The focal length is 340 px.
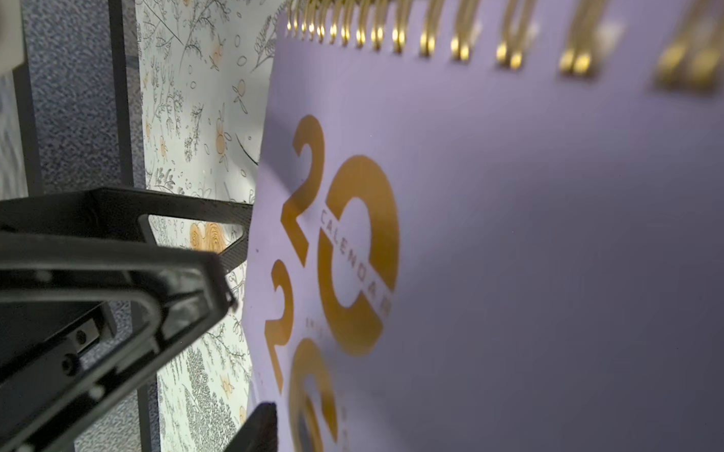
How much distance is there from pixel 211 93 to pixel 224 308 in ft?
0.566

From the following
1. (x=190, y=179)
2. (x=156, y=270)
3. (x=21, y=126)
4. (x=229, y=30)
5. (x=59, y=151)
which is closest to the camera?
(x=156, y=270)

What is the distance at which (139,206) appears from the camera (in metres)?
0.149

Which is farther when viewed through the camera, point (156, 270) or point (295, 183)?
point (295, 183)

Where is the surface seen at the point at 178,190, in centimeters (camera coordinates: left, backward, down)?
(15.2, -28.1, -2.8)

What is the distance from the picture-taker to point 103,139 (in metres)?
0.406

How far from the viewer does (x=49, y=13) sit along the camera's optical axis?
1.165 feet

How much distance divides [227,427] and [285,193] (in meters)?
0.195

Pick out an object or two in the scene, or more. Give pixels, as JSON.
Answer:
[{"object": "calendar", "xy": [551, 261]}]

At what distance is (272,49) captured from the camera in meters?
0.152

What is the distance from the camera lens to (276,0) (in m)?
0.147

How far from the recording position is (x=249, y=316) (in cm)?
15.8

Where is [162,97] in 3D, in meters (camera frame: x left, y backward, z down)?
(0.169, -0.288, -0.102)

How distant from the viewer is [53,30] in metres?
0.360

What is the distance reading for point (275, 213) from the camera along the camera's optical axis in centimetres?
13.3

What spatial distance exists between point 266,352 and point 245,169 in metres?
0.090

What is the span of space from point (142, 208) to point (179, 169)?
13.7cm

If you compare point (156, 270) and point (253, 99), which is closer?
point (156, 270)
